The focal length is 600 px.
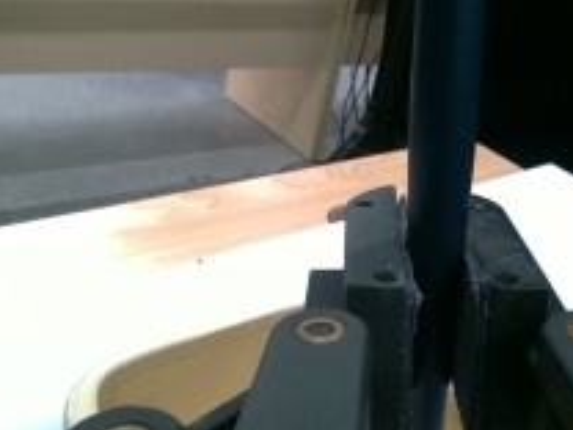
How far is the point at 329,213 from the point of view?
0.46 metres

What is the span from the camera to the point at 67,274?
1.135 feet

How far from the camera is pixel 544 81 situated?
1147 mm

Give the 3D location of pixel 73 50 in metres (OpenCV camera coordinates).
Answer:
(-0.490, -0.381, 1.472)

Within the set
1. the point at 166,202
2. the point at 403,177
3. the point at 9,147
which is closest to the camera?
the point at 166,202

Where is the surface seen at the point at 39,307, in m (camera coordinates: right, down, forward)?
(-0.119, 0.045, 0.307)

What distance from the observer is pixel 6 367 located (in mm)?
270

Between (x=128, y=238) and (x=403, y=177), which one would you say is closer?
(x=128, y=238)

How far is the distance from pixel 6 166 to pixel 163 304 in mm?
1591

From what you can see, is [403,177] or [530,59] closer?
[403,177]

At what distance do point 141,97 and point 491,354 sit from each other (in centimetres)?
231.1

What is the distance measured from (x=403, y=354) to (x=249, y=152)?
77.57 inches

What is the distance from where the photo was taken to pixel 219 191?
0.47m

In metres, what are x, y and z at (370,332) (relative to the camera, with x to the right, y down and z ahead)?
(0.011, 0.016, 0.078)

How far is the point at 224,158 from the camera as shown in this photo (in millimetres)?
1978

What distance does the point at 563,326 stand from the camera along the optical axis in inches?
2.73

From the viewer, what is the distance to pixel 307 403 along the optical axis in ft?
0.20

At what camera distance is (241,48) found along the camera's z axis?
1.72m

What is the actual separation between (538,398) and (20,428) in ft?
0.74

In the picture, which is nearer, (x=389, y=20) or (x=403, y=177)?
(x=403, y=177)

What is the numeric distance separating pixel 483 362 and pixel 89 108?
2200mm

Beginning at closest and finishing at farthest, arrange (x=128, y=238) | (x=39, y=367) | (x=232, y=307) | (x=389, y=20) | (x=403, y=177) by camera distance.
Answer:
(x=39, y=367) < (x=232, y=307) < (x=128, y=238) < (x=403, y=177) < (x=389, y=20)

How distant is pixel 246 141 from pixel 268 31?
0.47 metres
